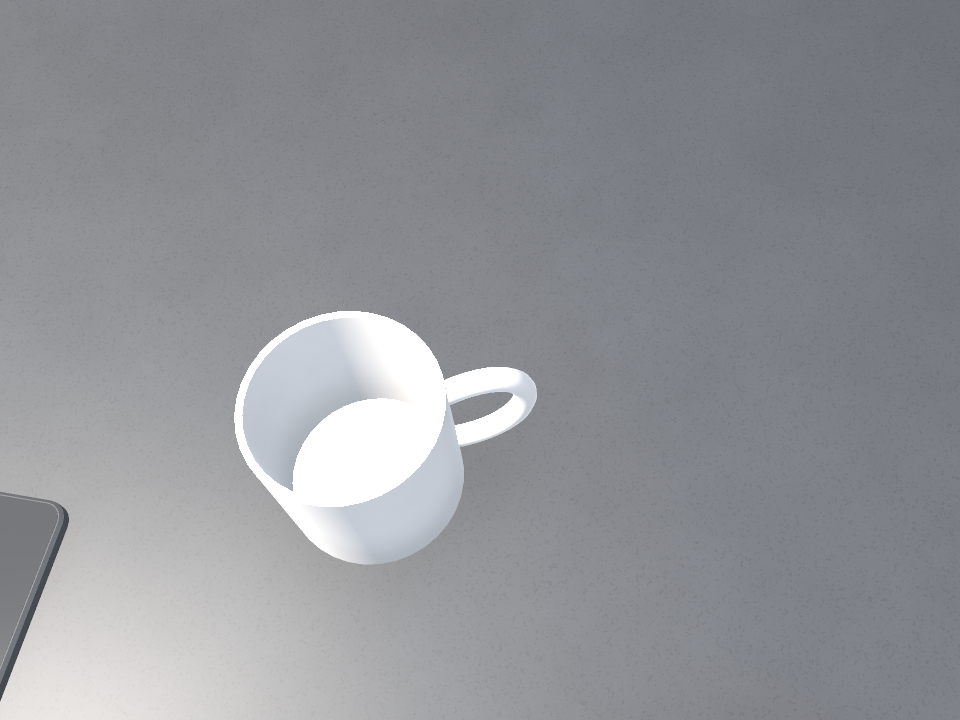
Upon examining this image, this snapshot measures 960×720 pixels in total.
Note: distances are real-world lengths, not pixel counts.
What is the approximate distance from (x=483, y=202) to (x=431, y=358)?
15.6cm

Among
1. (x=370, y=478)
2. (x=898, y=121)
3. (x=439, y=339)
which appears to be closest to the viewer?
(x=370, y=478)

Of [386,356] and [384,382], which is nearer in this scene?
[386,356]

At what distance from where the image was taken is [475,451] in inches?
17.02

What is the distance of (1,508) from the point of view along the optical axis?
427 millimetres

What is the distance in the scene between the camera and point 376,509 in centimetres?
35.0

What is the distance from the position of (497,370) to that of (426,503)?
2.37 inches

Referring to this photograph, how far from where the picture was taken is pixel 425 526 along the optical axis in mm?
395

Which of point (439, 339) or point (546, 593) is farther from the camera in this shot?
point (439, 339)

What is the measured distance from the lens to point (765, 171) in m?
0.491

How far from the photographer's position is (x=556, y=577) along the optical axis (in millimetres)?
404

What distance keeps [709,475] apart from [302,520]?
0.587ft

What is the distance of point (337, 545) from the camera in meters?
0.389

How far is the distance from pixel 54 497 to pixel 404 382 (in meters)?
0.172

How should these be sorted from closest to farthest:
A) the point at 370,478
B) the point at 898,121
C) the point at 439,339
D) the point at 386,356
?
the point at 386,356, the point at 370,478, the point at 439,339, the point at 898,121

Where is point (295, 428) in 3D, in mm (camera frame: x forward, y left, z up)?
(421, 82, -31)

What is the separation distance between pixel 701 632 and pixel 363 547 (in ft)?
0.472

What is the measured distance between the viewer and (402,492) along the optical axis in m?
0.348

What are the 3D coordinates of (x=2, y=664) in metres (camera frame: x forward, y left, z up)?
(0.396, 0.200, -0.128)

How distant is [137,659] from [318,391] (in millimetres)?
136

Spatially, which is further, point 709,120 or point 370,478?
point 709,120

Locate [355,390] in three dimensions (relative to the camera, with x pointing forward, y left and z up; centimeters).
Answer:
(43.2, 5.7, -1.4)

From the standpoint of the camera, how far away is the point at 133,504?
43.2 centimetres
